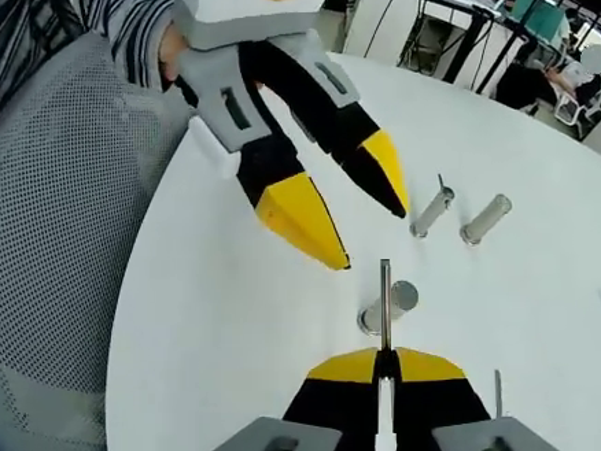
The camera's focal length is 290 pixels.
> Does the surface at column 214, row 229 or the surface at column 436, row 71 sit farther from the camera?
surface at column 436, row 71
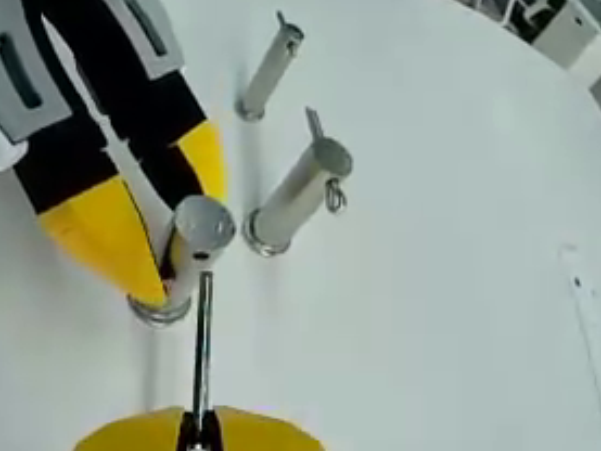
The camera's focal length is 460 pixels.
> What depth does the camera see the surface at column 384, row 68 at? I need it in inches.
15.2
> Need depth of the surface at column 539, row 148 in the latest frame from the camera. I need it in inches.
19.2
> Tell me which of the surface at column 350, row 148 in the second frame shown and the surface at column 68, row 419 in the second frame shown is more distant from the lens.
surface at column 350, row 148 in the second frame shown
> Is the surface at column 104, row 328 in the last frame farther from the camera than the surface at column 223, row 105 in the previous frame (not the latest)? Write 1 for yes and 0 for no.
1
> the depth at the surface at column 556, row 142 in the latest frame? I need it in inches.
21.3
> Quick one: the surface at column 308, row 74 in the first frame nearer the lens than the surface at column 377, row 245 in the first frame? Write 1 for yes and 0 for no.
1
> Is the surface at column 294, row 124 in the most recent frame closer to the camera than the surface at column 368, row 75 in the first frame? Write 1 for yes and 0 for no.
1
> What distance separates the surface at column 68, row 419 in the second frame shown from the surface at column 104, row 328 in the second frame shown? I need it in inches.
1.6
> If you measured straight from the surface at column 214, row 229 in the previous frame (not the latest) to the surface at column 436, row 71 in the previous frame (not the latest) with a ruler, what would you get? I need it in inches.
96.0
